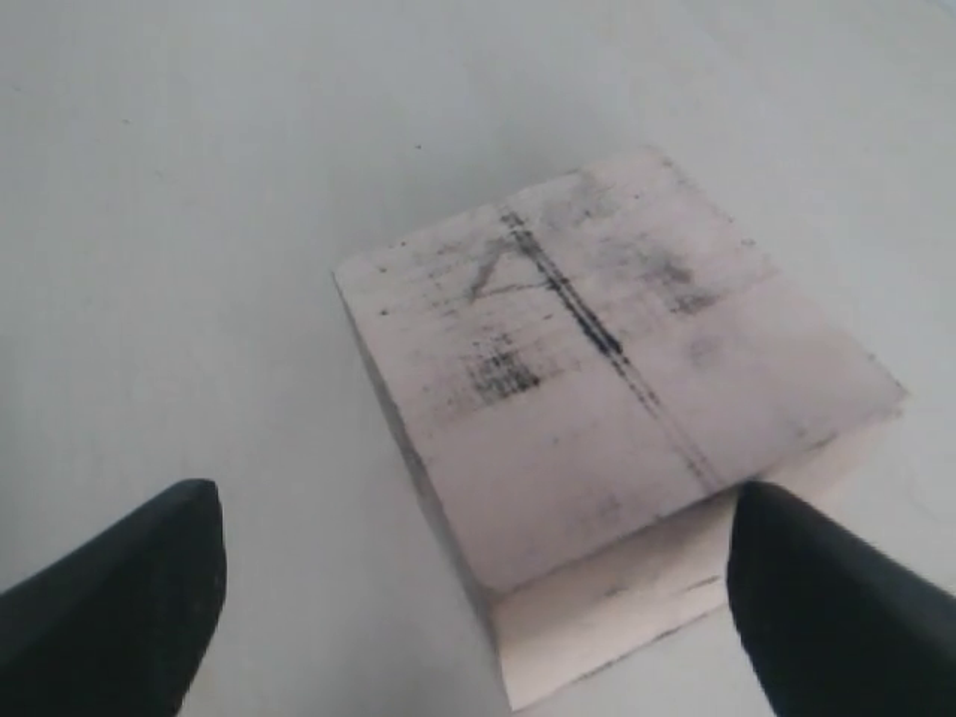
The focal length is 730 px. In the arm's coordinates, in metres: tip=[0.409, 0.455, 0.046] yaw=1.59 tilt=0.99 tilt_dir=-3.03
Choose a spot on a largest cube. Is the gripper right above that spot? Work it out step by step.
Largest cube: at (598, 387)
Going straight down, the gripper lands at: (485, 535)
Error right in the image: about 0.020 m
Error up in the image: about 0.021 m
Image right, in the arm's axes = (cos(yaw), sin(yaw)) = (cos(1.59), sin(1.59)) = (-0.019, 1.000)
Image up, in the arm's axes = (-sin(yaw), cos(yaw)) = (-1.000, -0.019)
Move = error right * image right + error up * image up = 0.020 * (-0.019, 1.000) + 0.021 * (-1.000, -0.019) = (-0.021, 0.020) m
New position = tip + move = (0.409, 0.455) + (-0.021, 0.020) = (0.388, 0.475) m
Distance to move = sqrt((-0.021)^2 + 0.020^2) = 0.029 m
Lined up (within 0.02 m)? 0.029 >= 0.02, so no
